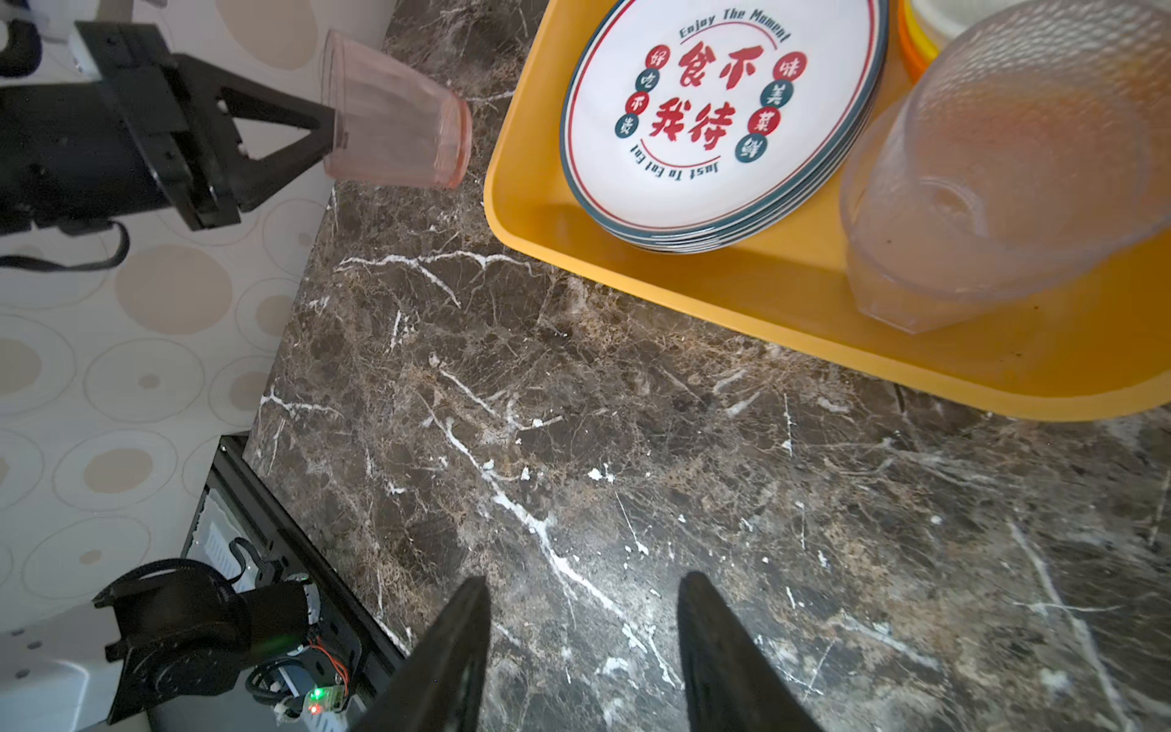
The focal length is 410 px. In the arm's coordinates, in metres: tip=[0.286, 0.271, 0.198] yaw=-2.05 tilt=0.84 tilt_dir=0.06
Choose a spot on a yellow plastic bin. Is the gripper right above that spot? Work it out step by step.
Yellow plastic bin: pixel (1067, 354)
Spot straight below the gripper: (731, 511)
Error right in the picture ~ 0.155 m
Error up in the picture ~ 0.072 m
Picture right, in the arm's axes = (cos(yaw), sin(yaw)) = (cos(-2.05), sin(-2.05)) = (-0.461, -0.887)
Picture up, in the arm's axes = (-sin(yaw), cos(yaw)) = (0.887, -0.461)
Move = error right * picture right + error up * picture up = 0.155 * (-0.461, -0.887) + 0.072 * (0.887, -0.461) = (-0.008, -0.171) m
Goal = tip + move = (0.286, 0.271) + (-0.008, -0.171) = (0.278, 0.100) m
Distance to move = sqrt((-0.008)**2 + (-0.171)**2) = 0.171 m
Lined up (within 0.02 m)? 0.171 >= 0.02, so no
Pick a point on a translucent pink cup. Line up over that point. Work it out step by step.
Translucent pink cup: pixel (400, 123)
Spot straight below the gripper: (731, 511)
Error right in the picture ~ -0.161 m
Error up in the picture ~ 0.226 m
Picture right, in the arm's axes = (cos(yaw), sin(yaw)) = (cos(-2.05), sin(-2.05)) = (-0.461, -0.887)
Picture up, in the arm's axes = (-sin(yaw), cos(yaw)) = (0.887, -0.461)
Move = error right * picture right + error up * picture up = -0.161 * (-0.461, -0.887) + 0.226 * (0.887, -0.461) = (0.275, 0.039) m
Goal = tip + move = (0.286, 0.271) + (0.275, 0.039) = (0.561, 0.310) m
Distance to move = sqrt(0.275**2 + 0.039**2) = 0.278 m
Lined up before moving (within 0.02 m)? 0.278 >= 0.02, so no
